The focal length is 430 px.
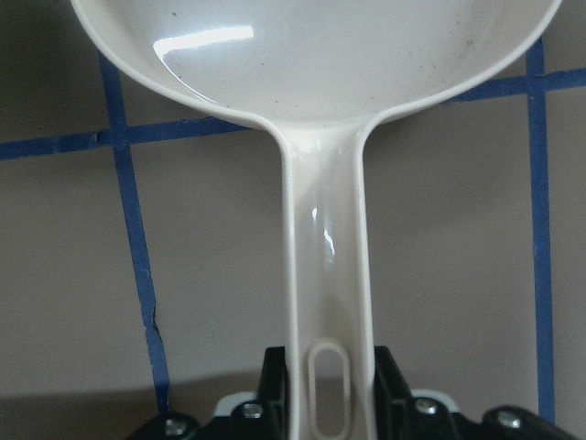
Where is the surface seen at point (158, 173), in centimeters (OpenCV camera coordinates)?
(-7.9, -2.7, 24.7)

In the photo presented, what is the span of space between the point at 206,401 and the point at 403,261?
149 mm

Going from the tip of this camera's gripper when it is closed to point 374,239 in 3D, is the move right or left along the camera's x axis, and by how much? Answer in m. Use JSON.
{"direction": "right", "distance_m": 0.035}

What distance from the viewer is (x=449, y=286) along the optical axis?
0.25 meters

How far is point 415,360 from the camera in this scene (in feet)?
0.85

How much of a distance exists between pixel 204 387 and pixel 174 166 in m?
0.14

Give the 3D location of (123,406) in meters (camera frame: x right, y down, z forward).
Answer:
(-0.108, 0.117, 0.267)

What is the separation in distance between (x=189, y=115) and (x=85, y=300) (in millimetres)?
129

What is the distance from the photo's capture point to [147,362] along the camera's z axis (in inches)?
10.34

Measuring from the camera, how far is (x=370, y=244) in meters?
0.25

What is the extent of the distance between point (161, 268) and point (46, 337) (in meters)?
0.09

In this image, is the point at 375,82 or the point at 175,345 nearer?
the point at 375,82

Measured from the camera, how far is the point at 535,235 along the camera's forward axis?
9.73 inches

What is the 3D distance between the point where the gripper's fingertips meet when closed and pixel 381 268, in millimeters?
104

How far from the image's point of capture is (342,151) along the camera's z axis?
15.7 centimetres

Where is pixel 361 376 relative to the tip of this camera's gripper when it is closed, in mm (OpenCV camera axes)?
(9, -9, -27)

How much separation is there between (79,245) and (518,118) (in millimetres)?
265

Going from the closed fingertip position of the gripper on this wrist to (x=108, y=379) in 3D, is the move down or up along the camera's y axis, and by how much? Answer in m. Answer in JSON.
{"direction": "down", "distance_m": 0.041}

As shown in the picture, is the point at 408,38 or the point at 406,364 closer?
the point at 408,38

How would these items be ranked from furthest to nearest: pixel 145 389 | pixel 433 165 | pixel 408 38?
1. pixel 145 389
2. pixel 433 165
3. pixel 408 38

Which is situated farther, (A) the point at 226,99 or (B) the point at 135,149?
(B) the point at 135,149

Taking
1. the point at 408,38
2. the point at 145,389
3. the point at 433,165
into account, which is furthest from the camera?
the point at 145,389

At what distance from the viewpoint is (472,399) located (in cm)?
26.1

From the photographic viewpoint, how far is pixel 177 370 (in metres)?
0.26

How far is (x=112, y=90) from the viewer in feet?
0.79

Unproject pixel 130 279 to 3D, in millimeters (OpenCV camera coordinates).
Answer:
(-99, 35, 256)

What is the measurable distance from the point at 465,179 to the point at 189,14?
176 millimetres
